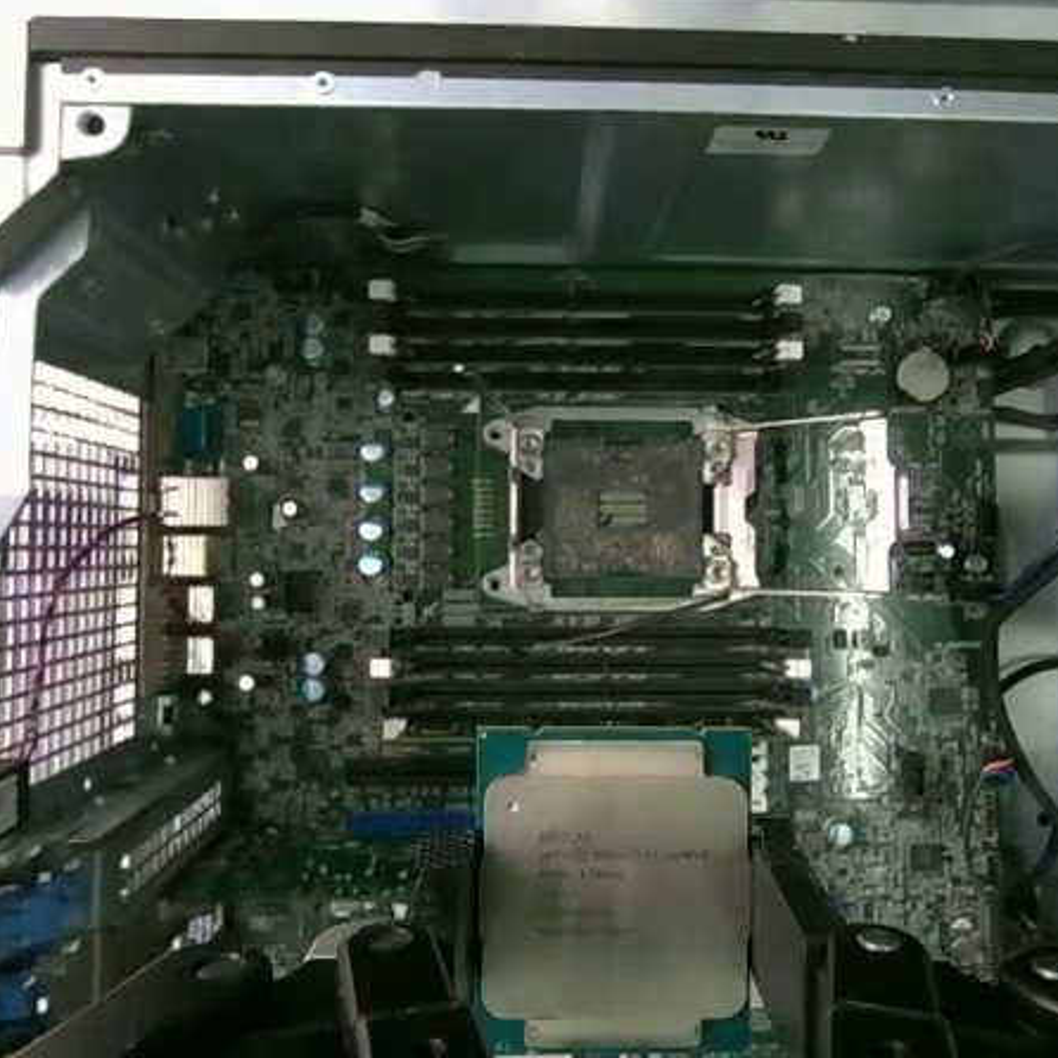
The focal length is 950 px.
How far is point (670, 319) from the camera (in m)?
0.35
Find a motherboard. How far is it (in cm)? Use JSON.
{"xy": [539, 499], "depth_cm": 34.9}
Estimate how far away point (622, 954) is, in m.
0.15
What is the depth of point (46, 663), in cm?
24.7
